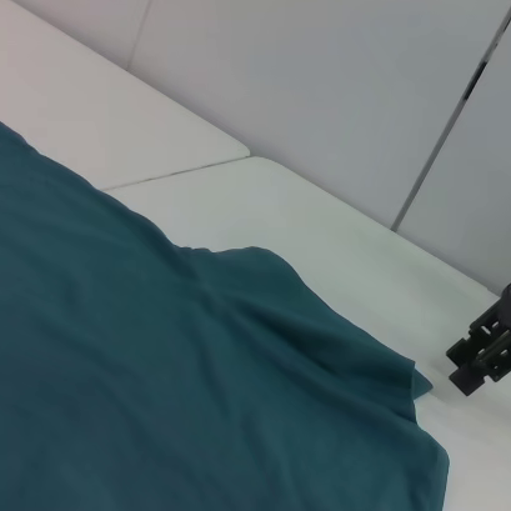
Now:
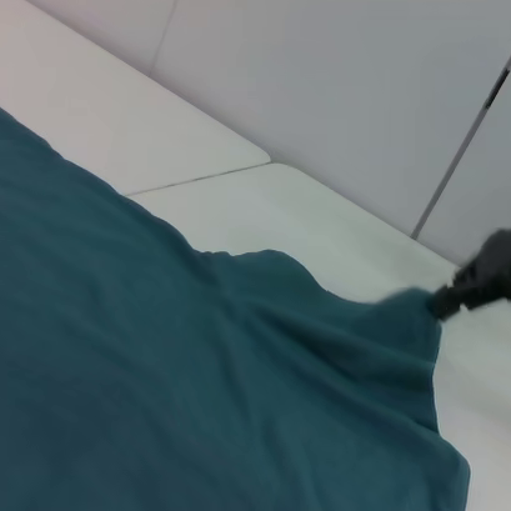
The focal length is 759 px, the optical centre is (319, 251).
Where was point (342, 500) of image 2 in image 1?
[322, 492]
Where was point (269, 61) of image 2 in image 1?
[247, 54]
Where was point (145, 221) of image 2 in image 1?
[123, 216]
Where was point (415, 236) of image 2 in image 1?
[395, 228]
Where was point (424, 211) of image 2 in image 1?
[404, 204]
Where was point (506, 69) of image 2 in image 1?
[484, 61]
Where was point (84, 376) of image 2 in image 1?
[61, 373]
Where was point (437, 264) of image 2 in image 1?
[418, 256]
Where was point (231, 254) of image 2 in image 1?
[212, 250]
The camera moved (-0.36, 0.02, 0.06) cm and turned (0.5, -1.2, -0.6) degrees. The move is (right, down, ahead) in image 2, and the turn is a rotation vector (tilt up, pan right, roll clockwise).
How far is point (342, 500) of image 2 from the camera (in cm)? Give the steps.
Same point in image 1: (322, 492)
Lens distortion: small
With the camera's turn undone = (322, 492) rotated by (-0.5, 1.2, 0.6) degrees = (335, 499)
Shift in x = 335 - 342 = -7 px, too small to triangulate
Estimated depth ≈ 41.0 cm
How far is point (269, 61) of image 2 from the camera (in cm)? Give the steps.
Same point in image 1: (247, 54)
Lens distortion: small
With the camera's turn undone = (247, 54) rotated by (-0.5, 1.2, 0.6) degrees = (265, 61)
Shift in x = 265 - 269 = -4 px, too small to triangulate
Estimated depth ≈ 85.8 cm
